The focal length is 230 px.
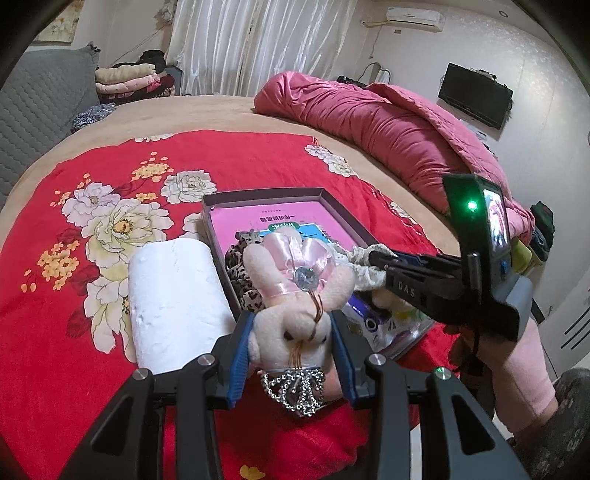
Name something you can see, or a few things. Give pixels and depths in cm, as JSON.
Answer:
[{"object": "white roll", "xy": [173, 295], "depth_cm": 14.7}, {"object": "pale pink plush rabbit", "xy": [295, 291], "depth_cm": 12.0}]

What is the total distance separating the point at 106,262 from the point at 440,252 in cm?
58.5

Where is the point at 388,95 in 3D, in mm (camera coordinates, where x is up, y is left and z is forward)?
(656, -388, 681)

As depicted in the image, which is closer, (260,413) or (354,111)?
(260,413)

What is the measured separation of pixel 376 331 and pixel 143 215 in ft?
1.194

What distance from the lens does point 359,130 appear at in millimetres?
780

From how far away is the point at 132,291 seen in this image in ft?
0.476

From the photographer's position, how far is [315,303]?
0.375 ft

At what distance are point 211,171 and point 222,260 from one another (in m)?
0.288

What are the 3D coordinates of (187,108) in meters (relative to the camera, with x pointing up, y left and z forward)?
(0.759, 0.537, 0.874)

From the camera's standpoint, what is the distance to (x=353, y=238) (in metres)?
0.365

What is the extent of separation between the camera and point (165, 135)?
50.7 cm

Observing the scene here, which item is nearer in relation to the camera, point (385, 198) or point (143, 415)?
point (143, 415)

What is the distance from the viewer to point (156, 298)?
14.1 centimetres

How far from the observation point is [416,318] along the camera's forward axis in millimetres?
223

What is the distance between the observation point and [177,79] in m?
1.599

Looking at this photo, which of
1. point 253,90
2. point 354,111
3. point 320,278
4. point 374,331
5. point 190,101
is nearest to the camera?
point 320,278

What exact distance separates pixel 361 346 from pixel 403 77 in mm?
3235
